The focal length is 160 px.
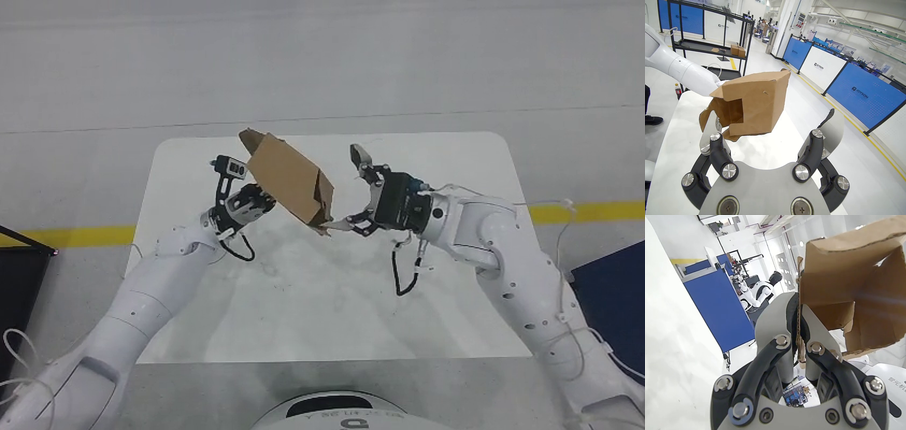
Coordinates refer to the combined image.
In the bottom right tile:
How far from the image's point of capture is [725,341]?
4.219 feet

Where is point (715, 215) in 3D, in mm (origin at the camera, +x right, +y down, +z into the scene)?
(-2249, -3979, 5671)

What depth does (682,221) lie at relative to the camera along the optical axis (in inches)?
151.10

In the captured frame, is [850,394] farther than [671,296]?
No

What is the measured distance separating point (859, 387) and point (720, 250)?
737.8 centimetres

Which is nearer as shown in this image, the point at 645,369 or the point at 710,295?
the point at 645,369

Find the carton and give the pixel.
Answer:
[866,288]

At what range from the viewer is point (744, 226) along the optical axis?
261.46 inches

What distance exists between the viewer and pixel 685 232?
3748mm

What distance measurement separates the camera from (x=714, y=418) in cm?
7.0

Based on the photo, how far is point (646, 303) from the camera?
14.57 inches

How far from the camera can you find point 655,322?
37.7 centimetres

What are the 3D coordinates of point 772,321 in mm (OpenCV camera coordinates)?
(-2, -1, 109)

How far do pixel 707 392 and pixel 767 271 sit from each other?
6846 mm

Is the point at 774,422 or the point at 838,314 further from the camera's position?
the point at 838,314

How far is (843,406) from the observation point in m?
0.062

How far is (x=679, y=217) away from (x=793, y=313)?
484.1 centimetres

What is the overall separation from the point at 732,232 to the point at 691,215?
1764 millimetres
